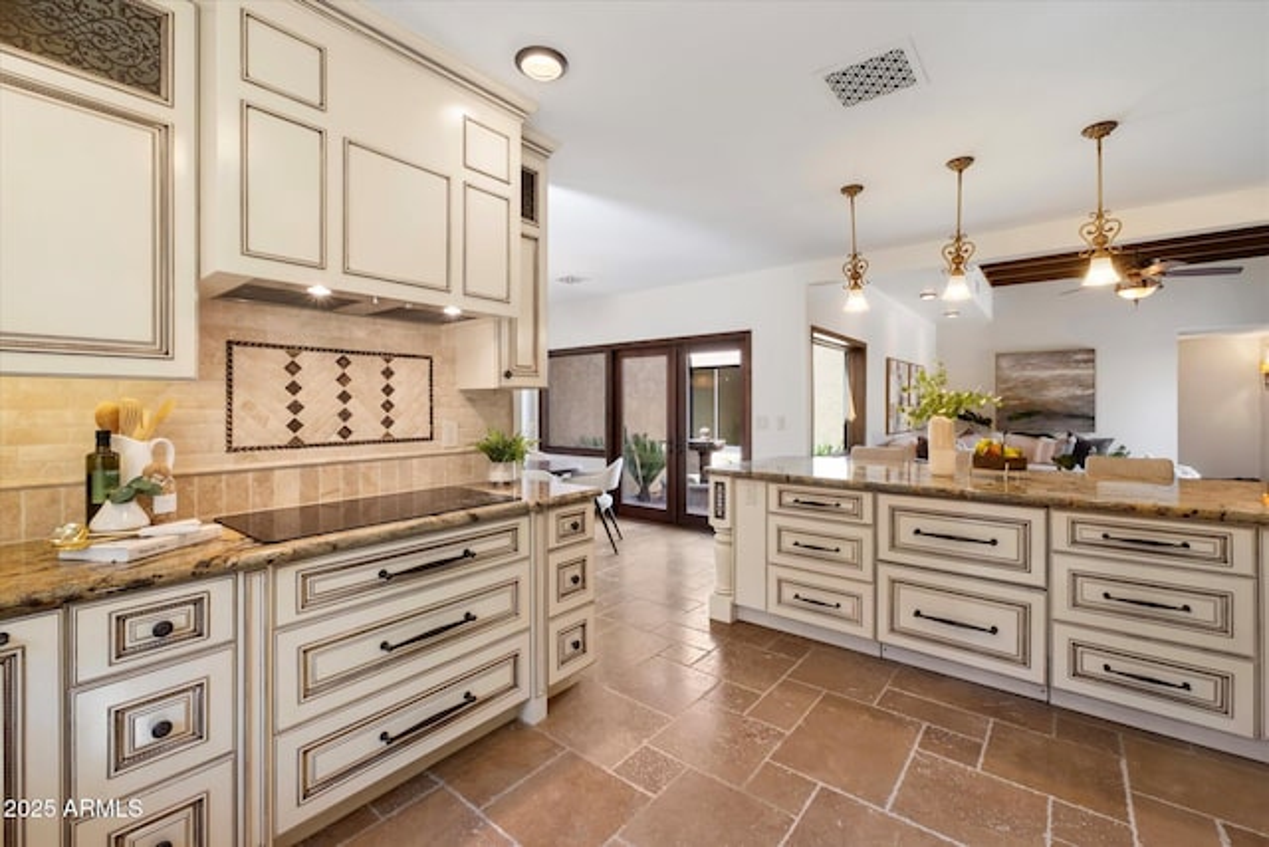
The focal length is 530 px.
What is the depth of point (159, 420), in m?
1.660
